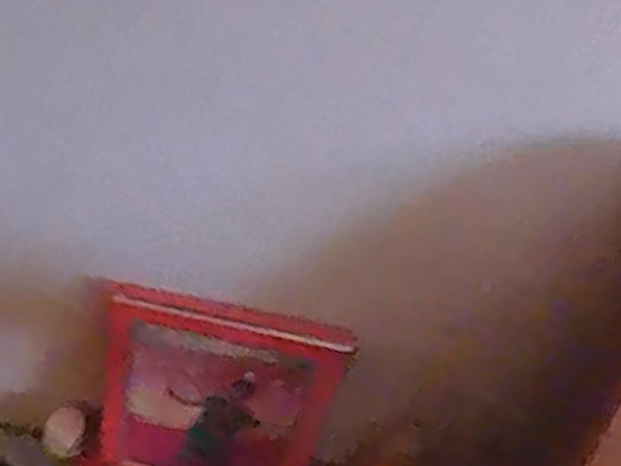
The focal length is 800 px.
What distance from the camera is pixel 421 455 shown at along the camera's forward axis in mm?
736

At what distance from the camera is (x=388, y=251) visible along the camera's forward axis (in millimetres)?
698

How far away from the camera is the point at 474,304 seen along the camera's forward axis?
2.324 ft

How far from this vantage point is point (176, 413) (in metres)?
0.668

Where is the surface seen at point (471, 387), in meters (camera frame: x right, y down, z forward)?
(0.141, 0.139, 0.730)

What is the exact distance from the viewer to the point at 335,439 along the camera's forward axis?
2.352ft

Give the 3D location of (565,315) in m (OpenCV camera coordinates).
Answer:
(0.212, 0.072, 0.711)

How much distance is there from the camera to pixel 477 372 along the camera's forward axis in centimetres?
72.6

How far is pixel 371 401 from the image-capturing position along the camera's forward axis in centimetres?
72.2

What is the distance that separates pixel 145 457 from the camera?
0.689 meters

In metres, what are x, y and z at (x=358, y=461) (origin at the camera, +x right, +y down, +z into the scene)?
(0.043, 0.207, 0.722)

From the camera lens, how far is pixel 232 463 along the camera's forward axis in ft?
2.272

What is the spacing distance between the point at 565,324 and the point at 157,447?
0.367 metres

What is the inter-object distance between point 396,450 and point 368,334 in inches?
4.55

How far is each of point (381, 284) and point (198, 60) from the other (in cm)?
24.3

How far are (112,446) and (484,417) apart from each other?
33.4 cm

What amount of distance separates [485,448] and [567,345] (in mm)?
117

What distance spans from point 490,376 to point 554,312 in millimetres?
77
